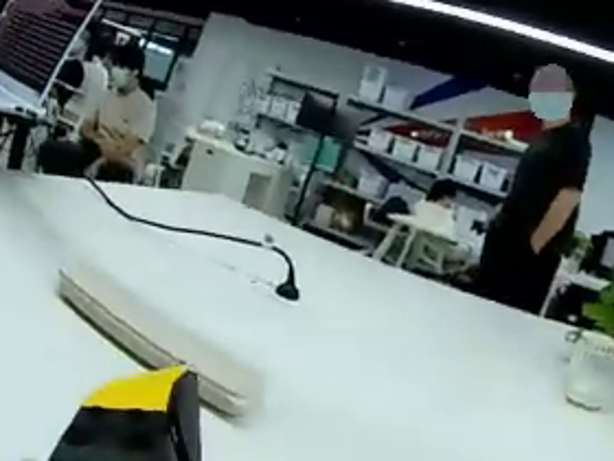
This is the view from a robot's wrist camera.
Work out whether the spot at (327, 341) or the spot at (299, 290) is the more distant one.
=> That's the spot at (299, 290).
From where this photo was taken, how far away is the spot at (503, 451), in cm?
=> Somewhere near 38.6 centimeters.
Does the spot at (595, 242) appear closer to the camera than the spot at (262, 71) in this picture? (yes/no)
=> yes
Would you say the spot at (501, 7) sits under 190 centimeters away from the camera? (yes/no)
=> no
Looking at this photo, what's the depth of the spot at (461, 383), in cm?
=> 54.0 centimeters, roughly.
Please compute the straight-line distance between the spot at (501, 7) and the spot at (299, 290). In cm, please.
=> I get 362.2 centimeters.
